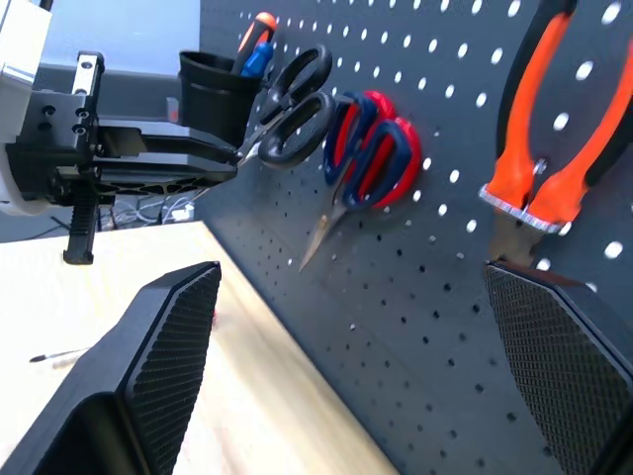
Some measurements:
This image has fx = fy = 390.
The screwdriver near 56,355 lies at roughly 38.4 cm from the camera.
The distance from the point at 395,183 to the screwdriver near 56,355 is 36.6 cm.
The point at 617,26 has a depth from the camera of 16.4 cm.
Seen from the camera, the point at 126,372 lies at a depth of 6.0 cm.
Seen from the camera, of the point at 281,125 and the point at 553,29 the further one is the point at 281,125.
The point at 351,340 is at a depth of 36.3 cm.
